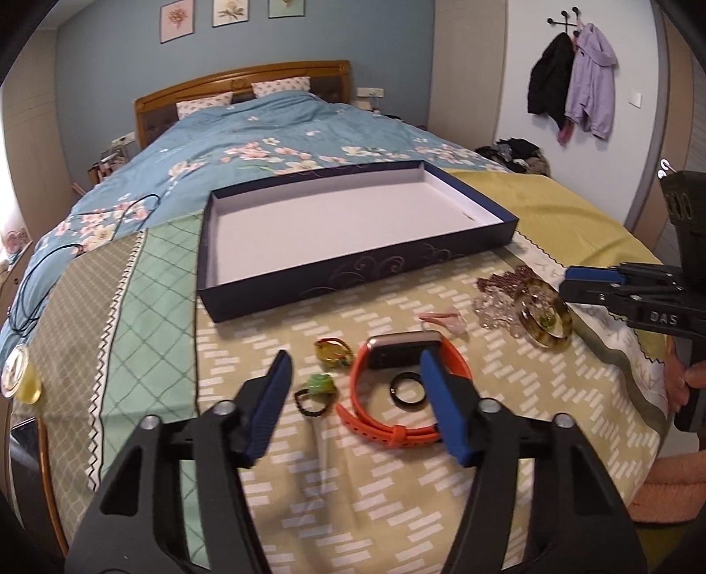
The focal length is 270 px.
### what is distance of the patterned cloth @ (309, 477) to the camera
roughly 10.5 centimetres

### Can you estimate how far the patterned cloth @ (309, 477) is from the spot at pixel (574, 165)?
roughly 187.5 centimetres

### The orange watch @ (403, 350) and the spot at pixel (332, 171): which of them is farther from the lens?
the spot at pixel (332, 171)

